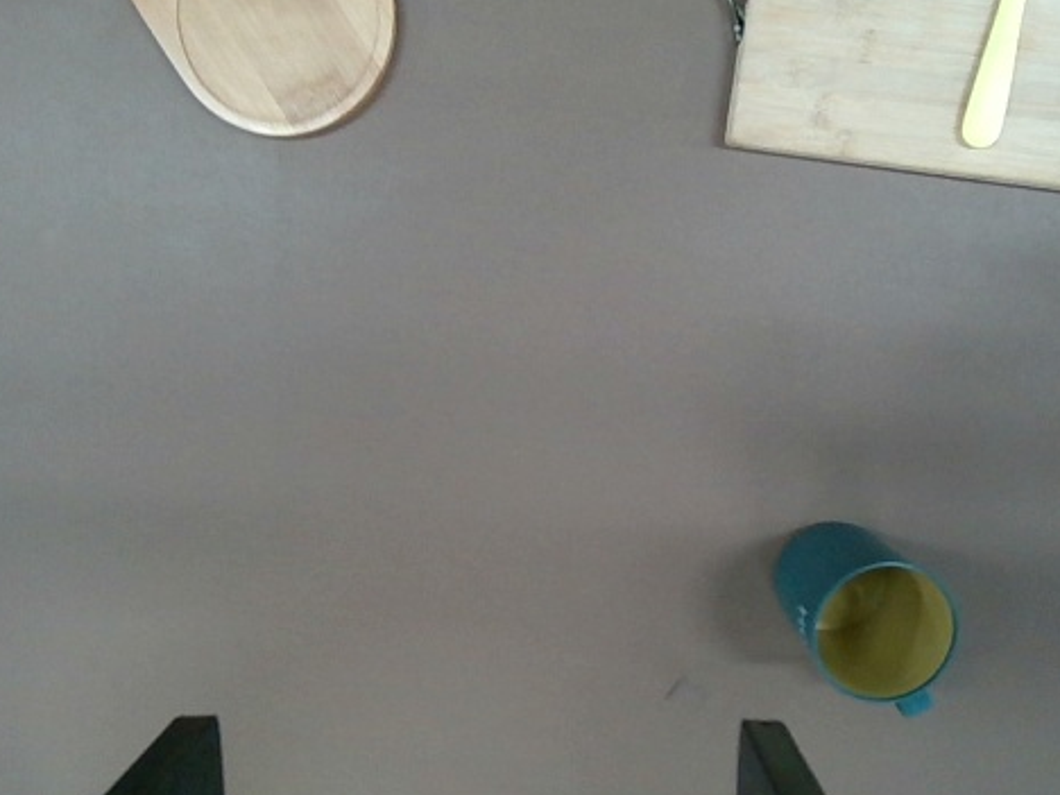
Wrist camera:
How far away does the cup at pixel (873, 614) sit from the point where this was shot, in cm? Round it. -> 55 centimeters
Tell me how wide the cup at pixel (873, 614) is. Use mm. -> 115 millimeters
